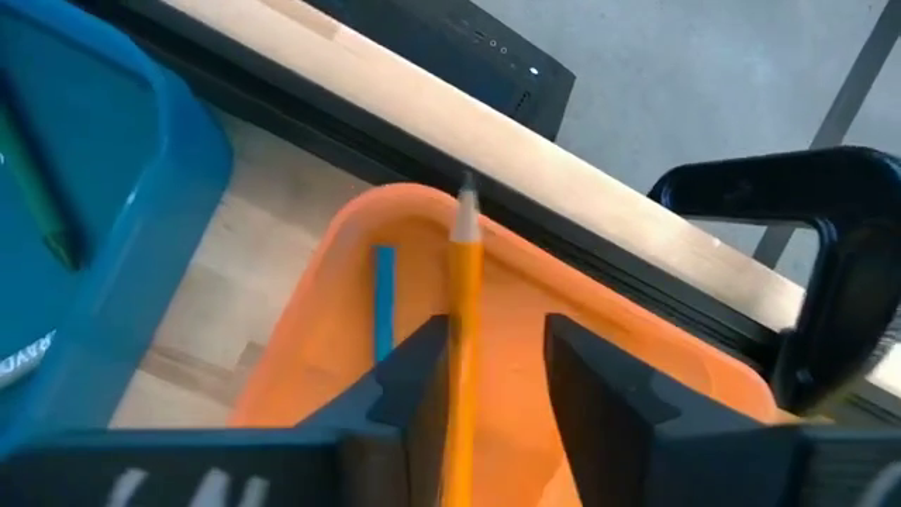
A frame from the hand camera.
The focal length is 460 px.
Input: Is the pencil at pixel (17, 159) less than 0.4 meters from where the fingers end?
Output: yes
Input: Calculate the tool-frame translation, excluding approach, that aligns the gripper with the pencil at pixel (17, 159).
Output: 0.152 meters left / 0.033 meters up
